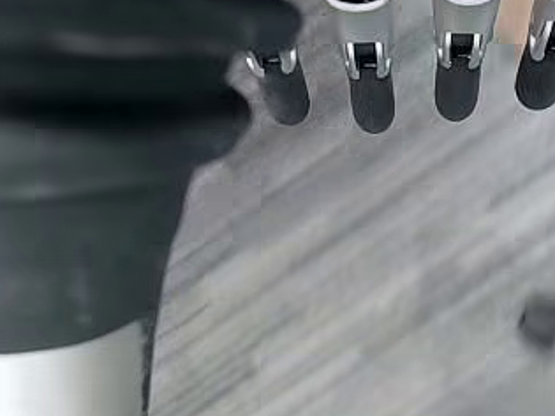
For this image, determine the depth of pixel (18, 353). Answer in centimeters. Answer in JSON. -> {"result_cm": 6.7}
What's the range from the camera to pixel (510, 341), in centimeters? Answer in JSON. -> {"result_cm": 56.9}
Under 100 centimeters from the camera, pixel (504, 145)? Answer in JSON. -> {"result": true}
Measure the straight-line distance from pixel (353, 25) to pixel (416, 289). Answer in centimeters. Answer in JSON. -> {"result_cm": 49.0}
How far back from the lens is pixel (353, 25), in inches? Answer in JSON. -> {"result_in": 6.0}
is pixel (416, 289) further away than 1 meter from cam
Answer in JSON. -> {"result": false}
